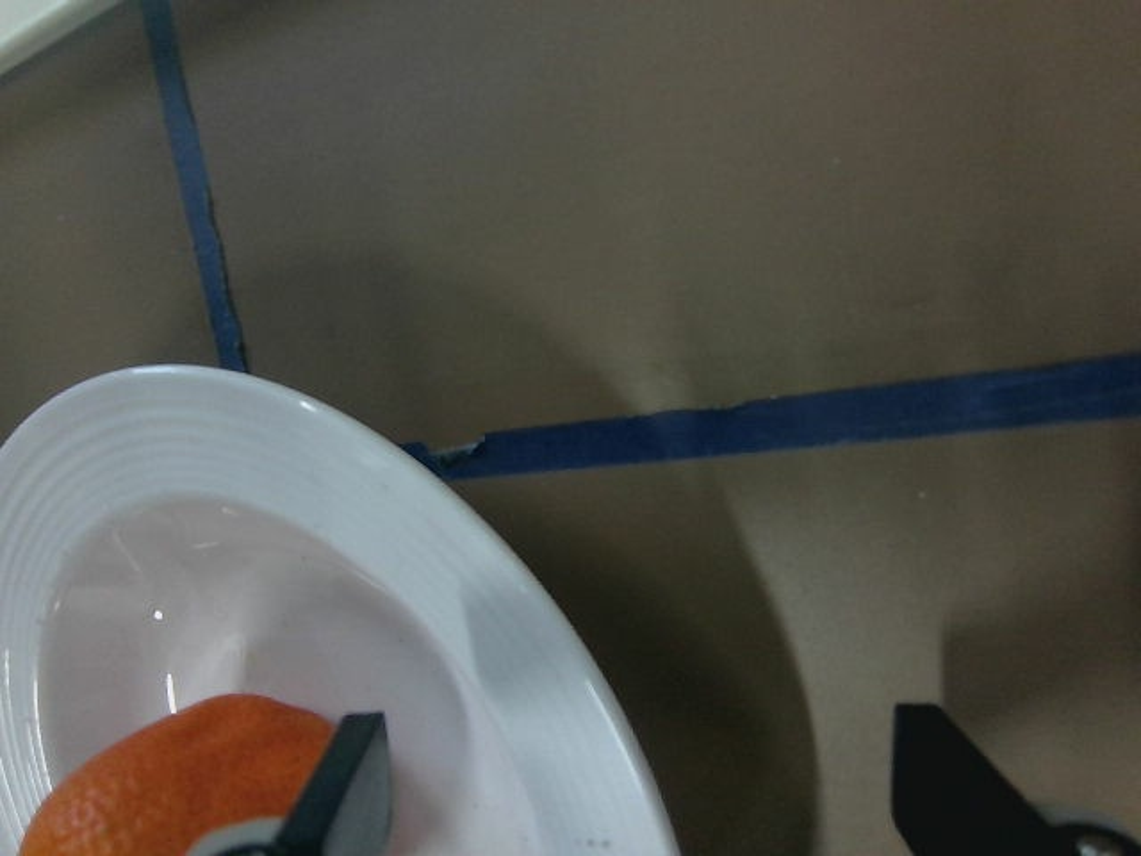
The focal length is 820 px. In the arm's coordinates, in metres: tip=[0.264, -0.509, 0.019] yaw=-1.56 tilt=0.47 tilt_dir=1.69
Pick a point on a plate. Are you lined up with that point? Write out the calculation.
Plate: pixel (211, 535)
Going straight down, the gripper lands at: (637, 732)
Offset right in the image ≈ -0.106 m
Offset up in the image ≈ 0.029 m
Image right, in the arm's axes = (cos(yaw), sin(yaw)) = (cos(-1.56), sin(-1.56)) = (0.011, -1.000)
Image up, in the arm's axes = (-sin(yaw), cos(yaw)) = (1.000, 0.011)
Move = offset right · image right + offset up · image up = -0.106 · (0.011, -1.000) + 0.029 · (1.000, 0.011) = (0.028, 0.106) m
New position = tip + move = (0.264, -0.509) + (0.028, 0.106) = (0.292, -0.403) m
Length of the move = √(0.028² + 0.106²) = 0.110 m
Lined up (within 0.02 m)? 0.110 ≥ 0.02, so no
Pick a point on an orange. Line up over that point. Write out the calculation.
Orange: pixel (232, 758)
Going straight down, the gripper lands at: (637, 732)
Offset right in the image ≈ -0.088 m
Offset up in the image ≈ -0.017 m
Image right, in the arm's axes = (cos(yaw), sin(yaw)) = (cos(-1.56), sin(-1.56)) = (0.011, -1.000)
Image up, in the arm's axes = (-sin(yaw), cos(yaw)) = (1.000, 0.011)
Move = offset right · image right + offset up · image up = -0.088 · (0.011, -1.000) + (-0.017) · (1.000, 0.011) = (-0.018, 0.088) m
New position = tip + move = (0.264, -0.509) + (-0.018, 0.088) = (0.246, -0.421) m
Length of the move = √((-0.018)² + 0.088²) = 0.090 m
Already lined up (within 0.02 m)? 0.090 ≥ 0.02, so no
